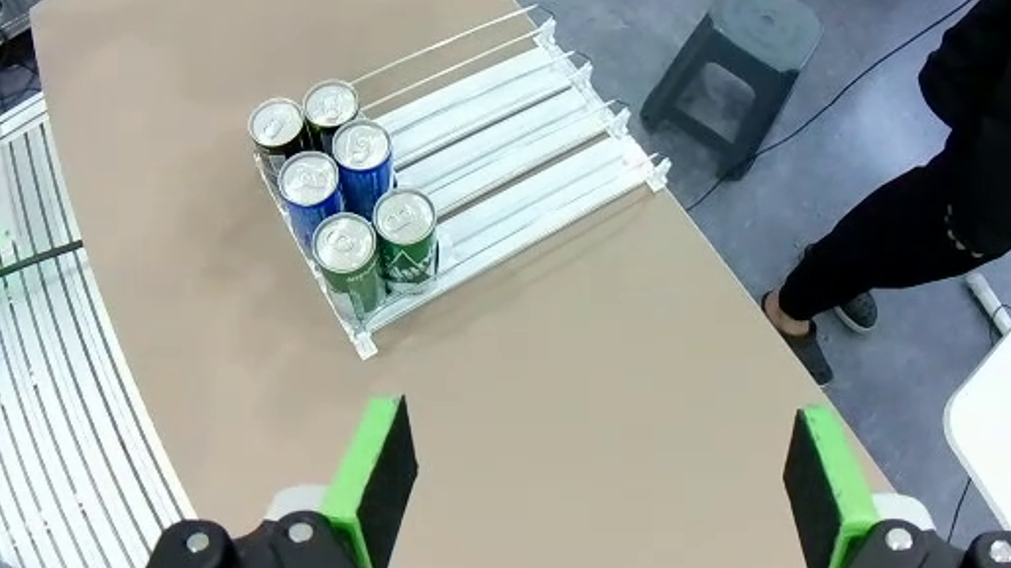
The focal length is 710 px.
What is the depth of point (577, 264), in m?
0.727
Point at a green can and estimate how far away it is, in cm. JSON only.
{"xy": [343, 244], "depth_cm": 54.4}
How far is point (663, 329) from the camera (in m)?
0.713
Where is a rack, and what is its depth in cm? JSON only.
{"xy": [514, 146], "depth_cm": 76.9}
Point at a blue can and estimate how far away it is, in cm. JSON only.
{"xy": [360, 144], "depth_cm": 58.4}
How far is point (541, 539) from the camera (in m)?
0.602
